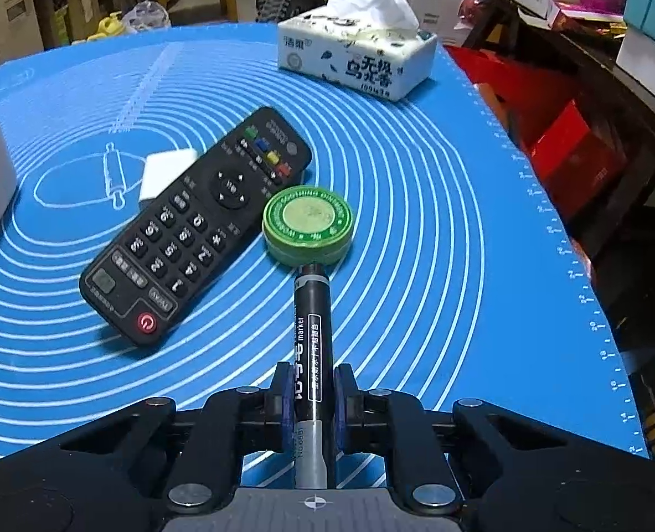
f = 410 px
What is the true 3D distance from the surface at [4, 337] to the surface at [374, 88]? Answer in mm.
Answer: 342 millimetres
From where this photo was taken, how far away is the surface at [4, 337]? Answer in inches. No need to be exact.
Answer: 7 inches
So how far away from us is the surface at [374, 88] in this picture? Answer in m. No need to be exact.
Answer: 0.35 metres
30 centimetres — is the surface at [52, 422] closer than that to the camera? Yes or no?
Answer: yes
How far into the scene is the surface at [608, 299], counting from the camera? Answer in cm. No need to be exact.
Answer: 66 centimetres
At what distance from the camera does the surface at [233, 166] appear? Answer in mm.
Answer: 226 millimetres
